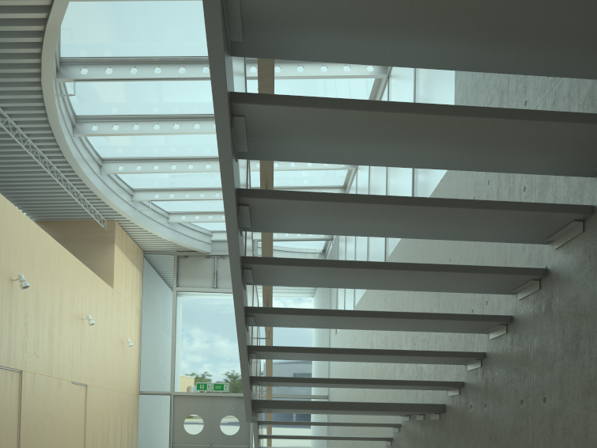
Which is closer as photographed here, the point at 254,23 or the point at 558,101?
the point at 254,23

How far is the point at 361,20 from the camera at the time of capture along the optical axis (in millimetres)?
2293

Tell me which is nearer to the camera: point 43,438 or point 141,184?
point 43,438

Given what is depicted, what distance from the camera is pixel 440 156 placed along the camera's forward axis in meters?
2.83

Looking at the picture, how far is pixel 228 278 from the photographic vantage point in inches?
684

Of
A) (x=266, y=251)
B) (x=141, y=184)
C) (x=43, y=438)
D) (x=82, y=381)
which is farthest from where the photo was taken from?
(x=141, y=184)

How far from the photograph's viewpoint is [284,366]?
16723mm

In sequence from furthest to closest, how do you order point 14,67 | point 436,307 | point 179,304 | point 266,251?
point 179,304, point 14,67, point 436,307, point 266,251

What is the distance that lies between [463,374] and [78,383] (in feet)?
28.2

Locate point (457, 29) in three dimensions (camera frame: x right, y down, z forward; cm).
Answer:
(50, -58, 231)

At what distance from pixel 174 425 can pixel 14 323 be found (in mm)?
8314

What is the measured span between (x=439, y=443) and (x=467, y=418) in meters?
0.82

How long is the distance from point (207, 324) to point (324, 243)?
363 centimetres

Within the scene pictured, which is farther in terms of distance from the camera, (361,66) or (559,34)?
(361,66)

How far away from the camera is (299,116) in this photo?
255cm

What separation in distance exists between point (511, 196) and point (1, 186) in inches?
410

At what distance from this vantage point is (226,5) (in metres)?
2.24

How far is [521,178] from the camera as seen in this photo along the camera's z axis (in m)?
3.89

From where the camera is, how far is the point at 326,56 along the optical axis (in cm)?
249

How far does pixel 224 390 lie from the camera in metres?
16.4

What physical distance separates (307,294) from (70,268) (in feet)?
23.7

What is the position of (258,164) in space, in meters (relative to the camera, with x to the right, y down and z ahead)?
(-0.73, -1.02, 13.07)

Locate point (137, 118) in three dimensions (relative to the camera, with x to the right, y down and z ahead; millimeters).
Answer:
(-2395, -1492, 10996)
